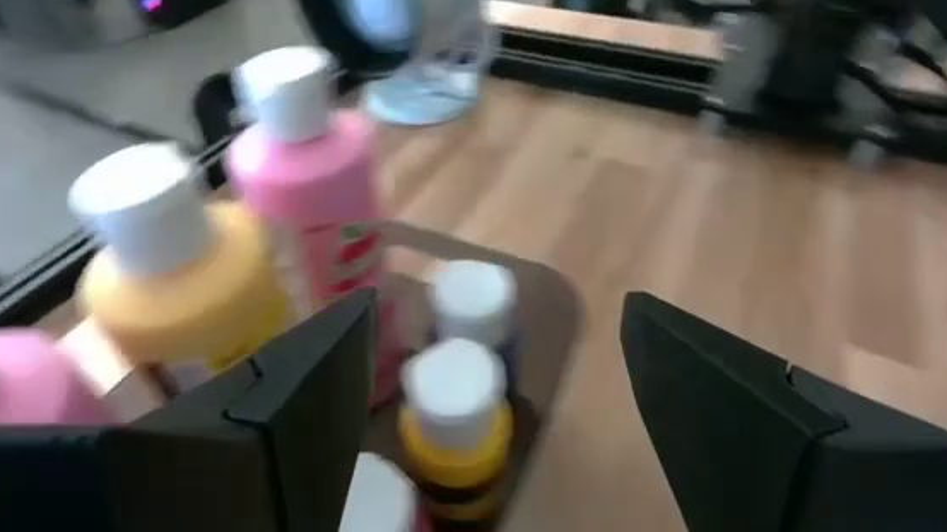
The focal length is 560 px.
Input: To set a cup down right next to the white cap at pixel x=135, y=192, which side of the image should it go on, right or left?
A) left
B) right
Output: A
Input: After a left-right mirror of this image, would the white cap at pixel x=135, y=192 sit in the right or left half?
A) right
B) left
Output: A
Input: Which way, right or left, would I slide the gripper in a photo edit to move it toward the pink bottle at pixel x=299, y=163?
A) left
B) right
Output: A
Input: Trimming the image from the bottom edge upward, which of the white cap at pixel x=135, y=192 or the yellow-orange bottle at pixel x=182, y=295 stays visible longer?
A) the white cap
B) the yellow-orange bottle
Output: A
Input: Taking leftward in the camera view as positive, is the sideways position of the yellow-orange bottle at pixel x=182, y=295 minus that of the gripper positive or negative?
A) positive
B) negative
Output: A
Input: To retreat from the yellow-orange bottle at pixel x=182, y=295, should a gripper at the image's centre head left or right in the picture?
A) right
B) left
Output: A
